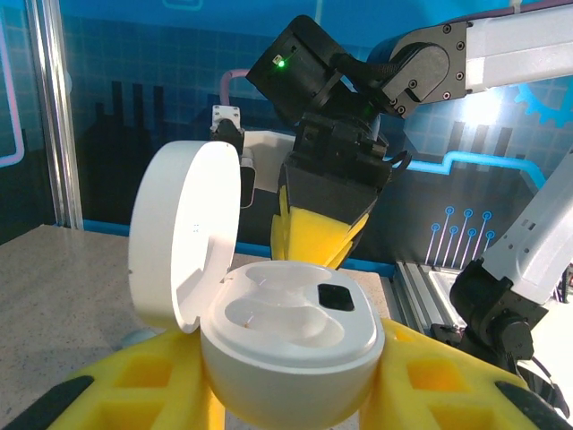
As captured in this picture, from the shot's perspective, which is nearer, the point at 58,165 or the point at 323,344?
the point at 323,344

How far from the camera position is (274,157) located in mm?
257

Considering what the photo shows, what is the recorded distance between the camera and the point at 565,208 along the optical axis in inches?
13.45

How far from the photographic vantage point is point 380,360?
0.07 meters

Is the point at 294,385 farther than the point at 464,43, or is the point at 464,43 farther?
the point at 464,43

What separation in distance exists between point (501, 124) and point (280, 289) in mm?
694

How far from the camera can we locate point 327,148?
22.1cm

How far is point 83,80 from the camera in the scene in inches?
26.96

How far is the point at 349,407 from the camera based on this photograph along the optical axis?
0.225ft

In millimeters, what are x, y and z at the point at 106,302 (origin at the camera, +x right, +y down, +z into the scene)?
(-268, 130, 513)

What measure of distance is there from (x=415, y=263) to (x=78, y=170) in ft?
2.48

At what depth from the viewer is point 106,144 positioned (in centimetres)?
72.8

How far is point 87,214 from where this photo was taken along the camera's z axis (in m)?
0.79

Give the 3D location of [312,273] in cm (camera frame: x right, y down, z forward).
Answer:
(0.7, 1.7, 9.9)

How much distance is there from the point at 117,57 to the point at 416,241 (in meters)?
0.69

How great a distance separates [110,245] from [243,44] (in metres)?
0.46

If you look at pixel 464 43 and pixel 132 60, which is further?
pixel 132 60

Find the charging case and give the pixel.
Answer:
[183,235]
